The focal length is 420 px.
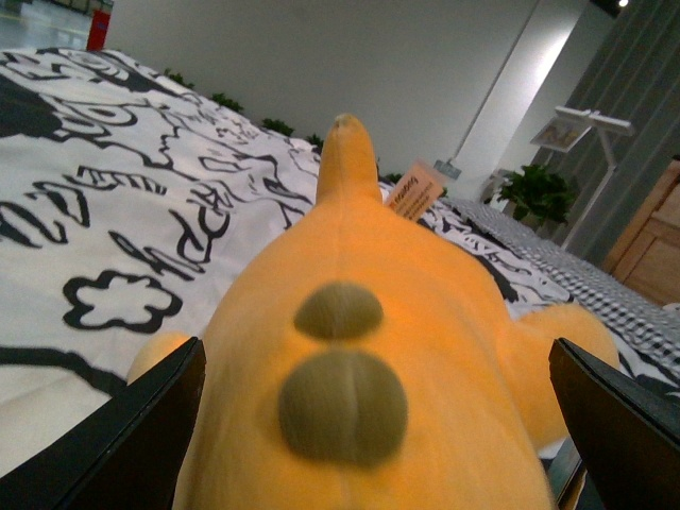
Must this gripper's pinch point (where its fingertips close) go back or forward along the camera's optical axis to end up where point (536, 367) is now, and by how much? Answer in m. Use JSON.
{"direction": "forward", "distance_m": 0.032}

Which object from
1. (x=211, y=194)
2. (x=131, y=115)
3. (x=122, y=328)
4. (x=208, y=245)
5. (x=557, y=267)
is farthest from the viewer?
(x=557, y=267)

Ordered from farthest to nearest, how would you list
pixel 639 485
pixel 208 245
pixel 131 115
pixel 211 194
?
pixel 131 115 > pixel 211 194 > pixel 208 245 > pixel 639 485

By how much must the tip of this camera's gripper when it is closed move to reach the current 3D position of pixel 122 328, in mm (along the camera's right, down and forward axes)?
(-122, 14, 120)

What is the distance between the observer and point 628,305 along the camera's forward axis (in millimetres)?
905

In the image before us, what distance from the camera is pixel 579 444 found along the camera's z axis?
0.298 feet

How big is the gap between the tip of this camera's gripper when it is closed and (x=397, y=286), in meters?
0.03

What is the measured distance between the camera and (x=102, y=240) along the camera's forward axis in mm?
296

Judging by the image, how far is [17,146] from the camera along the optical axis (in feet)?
1.22

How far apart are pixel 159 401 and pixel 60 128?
510 mm

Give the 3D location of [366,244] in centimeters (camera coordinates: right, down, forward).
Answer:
(0.9, -0.5, 14.9)

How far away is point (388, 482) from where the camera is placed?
71 millimetres

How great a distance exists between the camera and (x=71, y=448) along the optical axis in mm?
65

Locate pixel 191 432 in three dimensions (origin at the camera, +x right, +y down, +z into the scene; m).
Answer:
(-0.033, 0.038, 0.092)

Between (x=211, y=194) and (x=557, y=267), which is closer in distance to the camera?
(x=211, y=194)

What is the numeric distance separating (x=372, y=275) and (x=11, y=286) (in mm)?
195

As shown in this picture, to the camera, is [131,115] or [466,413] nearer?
[466,413]

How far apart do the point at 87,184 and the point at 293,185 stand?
0.40 meters

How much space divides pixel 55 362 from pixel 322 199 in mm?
139

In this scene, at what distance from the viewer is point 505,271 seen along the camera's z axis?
2.756 feet

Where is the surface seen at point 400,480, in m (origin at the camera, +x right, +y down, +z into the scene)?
(0.010, 0.038, 0.072)

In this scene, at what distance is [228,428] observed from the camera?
0.09 metres

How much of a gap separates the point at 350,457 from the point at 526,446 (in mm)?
51

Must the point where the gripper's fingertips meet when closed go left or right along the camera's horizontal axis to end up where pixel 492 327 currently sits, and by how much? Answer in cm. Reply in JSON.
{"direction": "right", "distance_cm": 4.4}

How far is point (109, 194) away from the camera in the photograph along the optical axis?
334 millimetres

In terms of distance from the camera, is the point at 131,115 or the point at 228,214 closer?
the point at 228,214

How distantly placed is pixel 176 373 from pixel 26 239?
225mm
